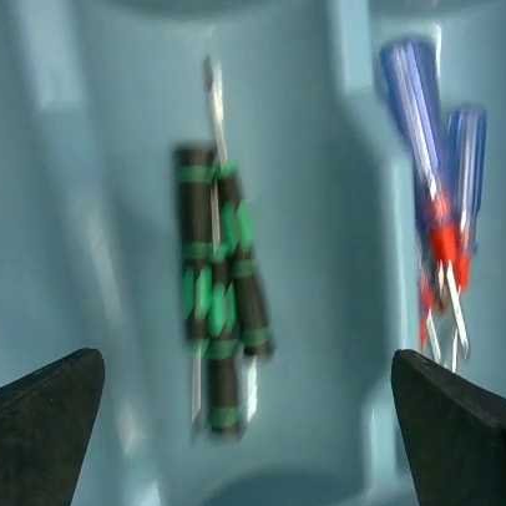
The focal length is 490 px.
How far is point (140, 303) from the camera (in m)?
0.224
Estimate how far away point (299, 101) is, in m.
0.226
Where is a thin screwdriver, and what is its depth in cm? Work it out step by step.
Location: (252, 305)
Endpoints: (205, 60), (260, 357)
Span in pixels = sqrt((260 - 205)^2 + (357 - 60)^2) = 302 px
Real span: about 14.4 cm
Depth = focal length * real span / span in pixels = 490 * 14.4 / 302 = 23.4 cm
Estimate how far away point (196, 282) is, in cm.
23.3
